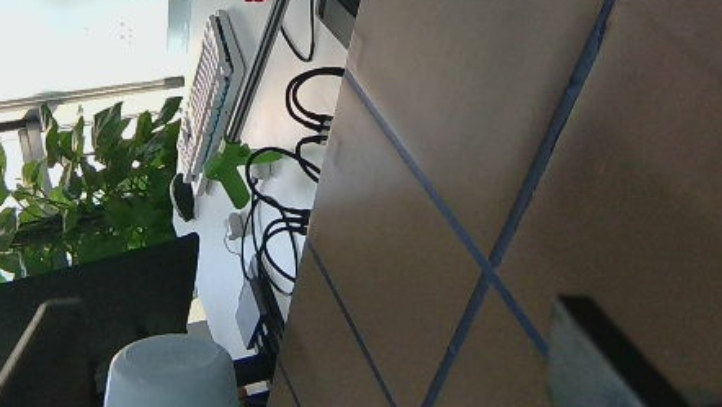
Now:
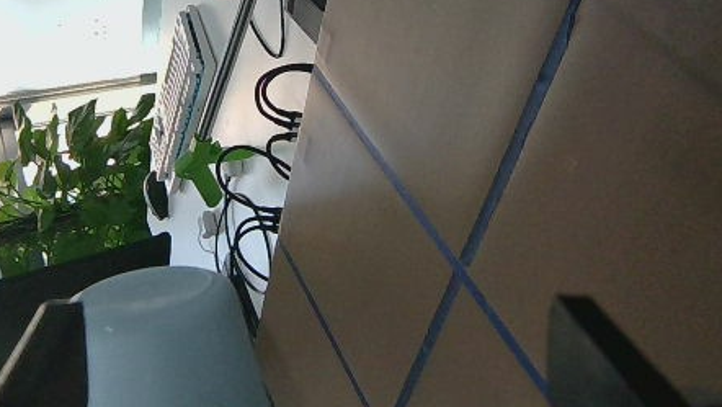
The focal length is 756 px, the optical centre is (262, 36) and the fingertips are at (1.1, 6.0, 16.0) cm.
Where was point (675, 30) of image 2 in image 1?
[705, 35]
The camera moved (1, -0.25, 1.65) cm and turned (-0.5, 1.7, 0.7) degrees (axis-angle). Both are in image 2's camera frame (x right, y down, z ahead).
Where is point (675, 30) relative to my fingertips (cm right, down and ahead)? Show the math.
In image 1: (705, 35)
Lens distortion: small
Without the rotation = (705, 35) rotated by (0.5, -1.7, -0.7) degrees = (675, 23)
Shift in y = 23 − 30 = -7 px, too small to triangulate
Depth by eye ≈ 35.0 cm
Right of the camera = (x − centre x) × depth / focal length = (675 − 262) × 35.0 / 756 = 19.1 cm
Down from the camera = (y − centre y) × depth / focal length = (30 − 36) × 35.0 / 756 = -0.3 cm
From the fingertips = (right, down, depth) − fingertips = (19.1, -0.3, 35.0) − (1.1, 6.0, 16.0) = (18.0, -6.3, 19.0) cm
Is that point where the fingertips would close? no
